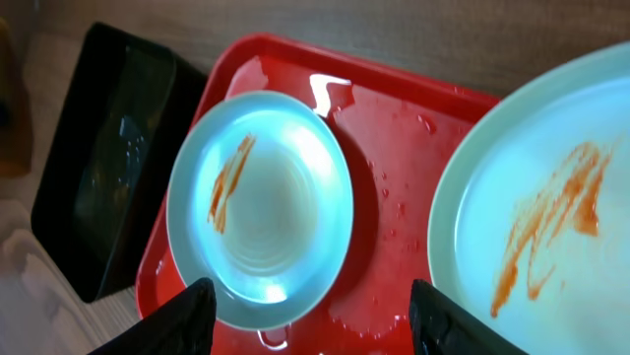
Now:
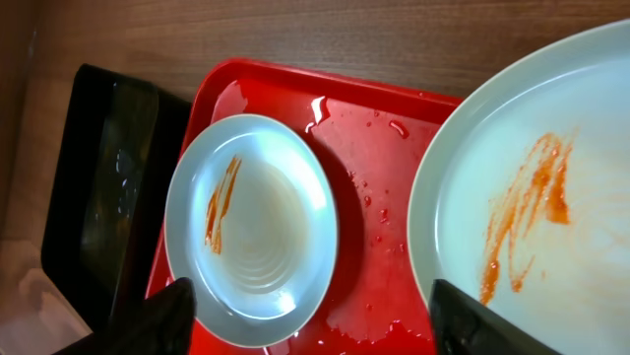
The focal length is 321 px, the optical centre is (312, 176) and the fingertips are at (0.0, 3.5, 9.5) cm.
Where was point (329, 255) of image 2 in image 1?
[339, 245]
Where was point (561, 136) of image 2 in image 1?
[600, 146]
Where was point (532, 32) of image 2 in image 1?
[579, 38]
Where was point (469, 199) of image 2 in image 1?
[494, 202]
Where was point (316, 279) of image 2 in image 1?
[322, 269]
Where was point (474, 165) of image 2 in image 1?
[505, 167]
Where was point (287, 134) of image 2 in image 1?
[308, 117]
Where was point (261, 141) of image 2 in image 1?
[279, 121]
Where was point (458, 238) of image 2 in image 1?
[478, 240]
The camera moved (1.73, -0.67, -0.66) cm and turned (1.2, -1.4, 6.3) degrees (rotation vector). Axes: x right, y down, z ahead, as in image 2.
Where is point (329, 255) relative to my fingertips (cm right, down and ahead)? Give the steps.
In image 1: (339, 245)
Lens distortion: small
With the camera's turn undone = (339, 245) rotated by (-1.2, 1.4, -6.3) degrees = (355, 248)
Shift in x = 355 - 329 = 26 px
Pixels from centre = 355 - 312 = 43 px
Depth = (focal length × move right - pixels from centre × move ahead) / shift = (321 × 1.73 - 43 × (-0.66)) / 26 = (555.33 - (-28.38)) / 26 = 583.71 / 26 = 22.5 cm
Right of the camera = (x - centre x) × depth / focal length = (329 - 312) × 22.5 / 321 = 1.2 cm
Down from the camera = (y - centre y) × depth / focal length = (255 - 176) × 22.5 / 321 = 5.5 cm
Offset = (right, down, depth) - fingertips = (1.2, 5.5, 22.5) - (0.0, 3.5, 9.5) = (1.2, 2.0, 13.0) cm
Would closing now pinch that exact spot? no
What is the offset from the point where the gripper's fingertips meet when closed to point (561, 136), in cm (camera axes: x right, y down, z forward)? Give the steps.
In image 1: (600, 146)
Lens distortion: small
With the camera's turn undone = (600, 146) rotated by (-1.2, 1.4, -6.3) degrees = (609, 120)
Shift in x = 609 - 561 = 48 px
Pixels from centre = 609 - 312 = 297 px
Depth = (focal length × move right - pixels from centre × move ahead) / shift = (321 × 1.73 - 297 × (-0.66)) / 48 = (555.33 - (-196.02)) / 48 = 751.35 / 48 = 15.7 cm
Right of the camera ≈ 12.4 cm
Down from the camera ≈ -2.0 cm
Offset = (right, down, depth) - fingertips = (12.4, -2.0, 15.7) - (0.0, 3.5, 9.5) = (12.4, -5.5, 6.2) cm
Would closing now pinch that exact spot? no
